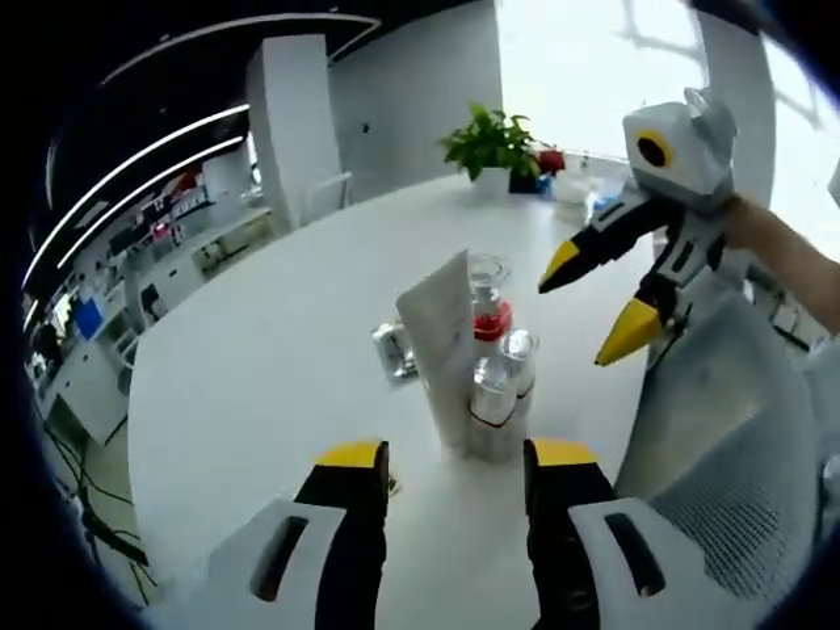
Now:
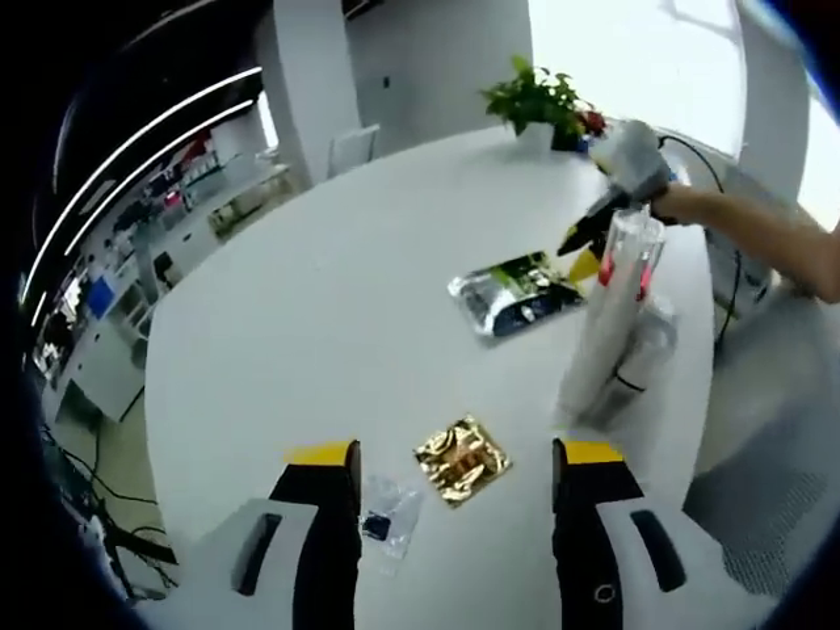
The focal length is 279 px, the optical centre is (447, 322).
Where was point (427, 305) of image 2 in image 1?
[353, 349]
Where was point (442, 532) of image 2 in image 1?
hidden
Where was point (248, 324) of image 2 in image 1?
[215, 360]
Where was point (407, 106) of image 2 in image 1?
[385, 152]
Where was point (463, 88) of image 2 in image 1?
[437, 133]
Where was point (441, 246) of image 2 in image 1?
[377, 295]
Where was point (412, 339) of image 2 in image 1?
[336, 378]
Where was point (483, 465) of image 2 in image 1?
hidden
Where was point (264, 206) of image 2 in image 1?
[248, 247]
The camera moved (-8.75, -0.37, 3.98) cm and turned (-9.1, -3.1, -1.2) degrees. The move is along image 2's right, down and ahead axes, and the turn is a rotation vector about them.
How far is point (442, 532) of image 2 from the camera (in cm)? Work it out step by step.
In image 1: hidden, so can't triangulate
Estimated depth ≈ 17.4 cm
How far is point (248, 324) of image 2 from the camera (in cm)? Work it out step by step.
In image 1: (215, 360)
Lens distortion: too large to triangulate
Estimated depth ≈ 37.2 cm
